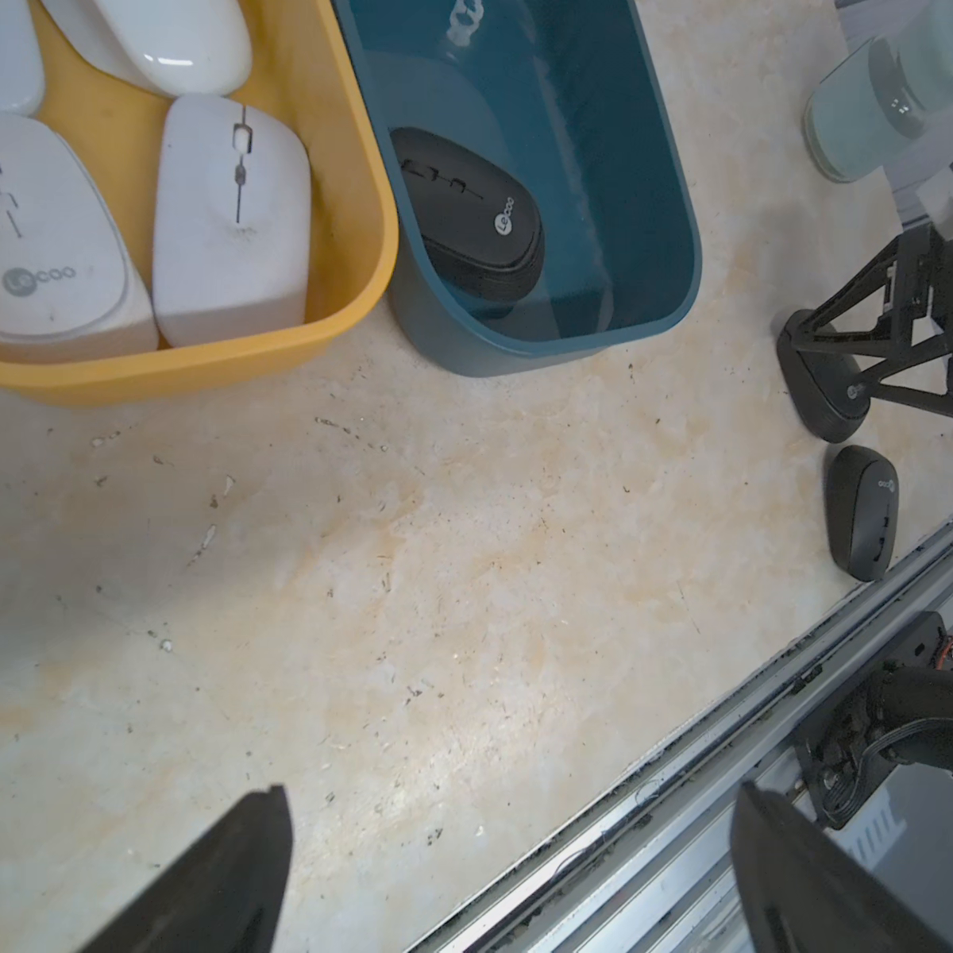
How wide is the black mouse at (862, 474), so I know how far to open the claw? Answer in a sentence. From the image, the width of the black mouse at (862, 474) is estimated at 5.7 centimetres.
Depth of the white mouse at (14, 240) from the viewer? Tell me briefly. The white mouse at (14, 240) sits 17.7 centimetres from the camera.
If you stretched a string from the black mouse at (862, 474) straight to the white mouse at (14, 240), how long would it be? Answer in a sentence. A string stretched from the black mouse at (862, 474) to the white mouse at (14, 240) would measure 49.4 centimetres.
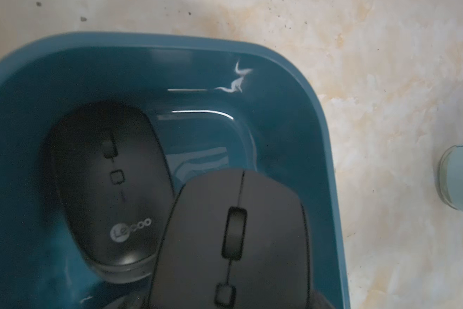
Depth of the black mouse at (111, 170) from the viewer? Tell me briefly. The black mouse at (111, 170) sits 12.0 centimetres from the camera.
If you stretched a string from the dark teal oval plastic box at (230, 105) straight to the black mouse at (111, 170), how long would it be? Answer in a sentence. A string stretched from the dark teal oval plastic box at (230, 105) to the black mouse at (111, 170) would measure 8.9 centimetres.
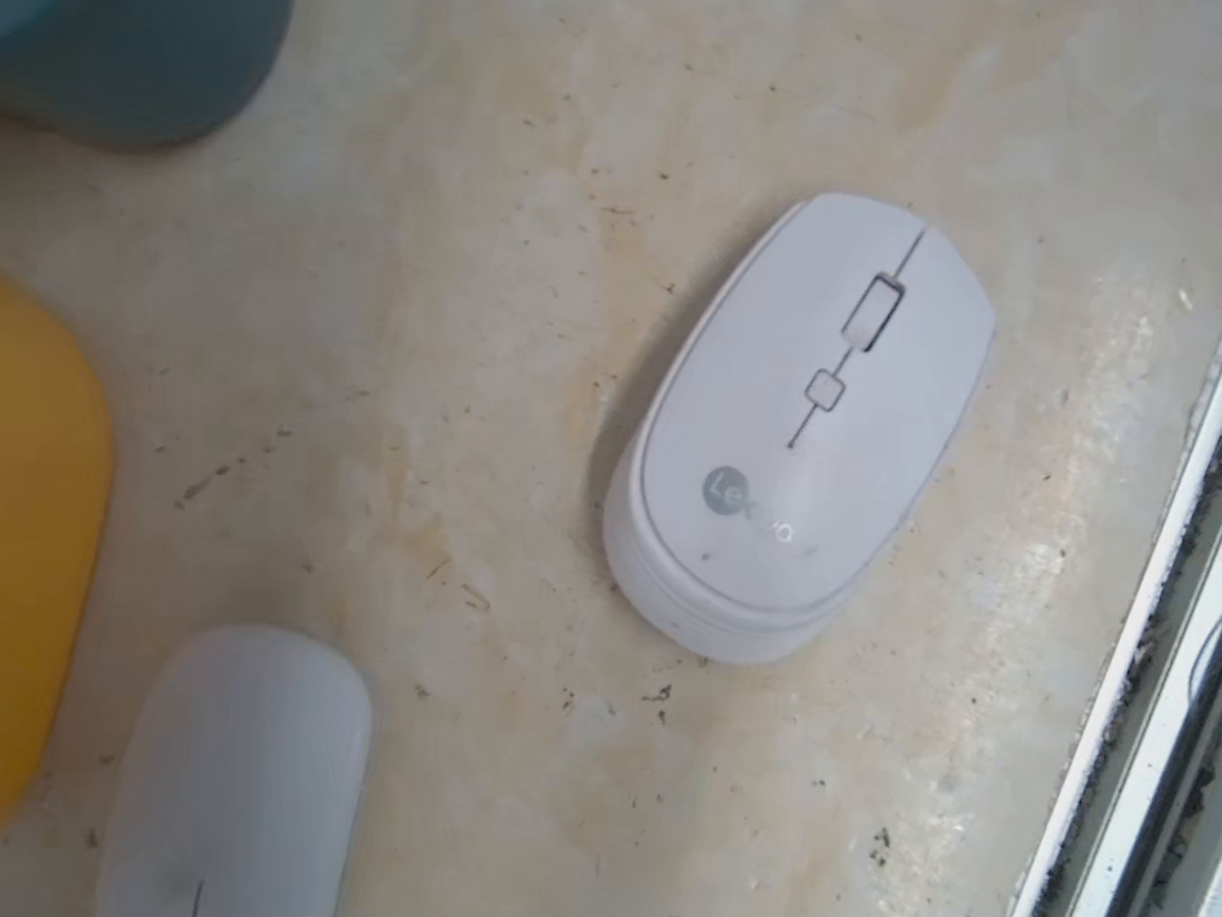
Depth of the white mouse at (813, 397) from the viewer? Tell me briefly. The white mouse at (813, 397) sits 16.5 centimetres from the camera.
